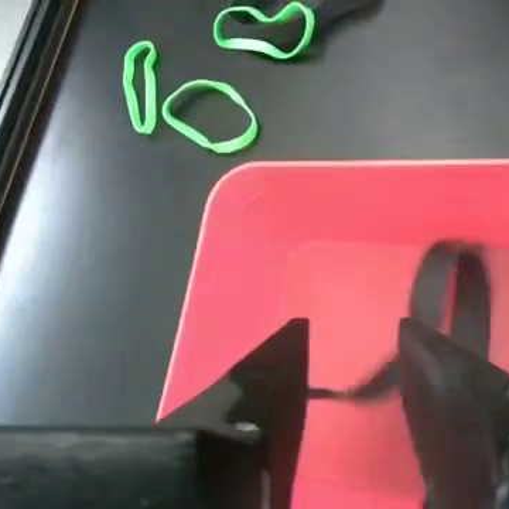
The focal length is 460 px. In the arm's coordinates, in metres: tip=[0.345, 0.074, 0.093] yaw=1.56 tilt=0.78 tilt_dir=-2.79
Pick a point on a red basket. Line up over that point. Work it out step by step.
Red basket: pixel (495, 212)
Spot straight below the gripper: (415, 383)
Error right in the image ≈ 0.041 m
Error up in the image ≈ 0.060 m
Image right, in the arm's axes = (cos(yaw), sin(yaw)) = (cos(1.56), sin(1.56)) = (0.011, 1.000)
Image up, in the arm's axes = (-sin(yaw), cos(yaw)) = (-1.000, 0.011)
Move = error right × image right + error up × image up = 0.041 × (0.011, 1.000) + 0.060 × (-1.000, 0.011) = (-0.060, 0.042) m
Goal = tip + move = (0.345, 0.074) + (-0.060, 0.042) = (0.285, 0.116) m
Distance to move = √((-0.060)² + 0.042²) = 0.073 m
Lined up before the move (within 0.02 m)? 0.073 ≥ 0.02, so no
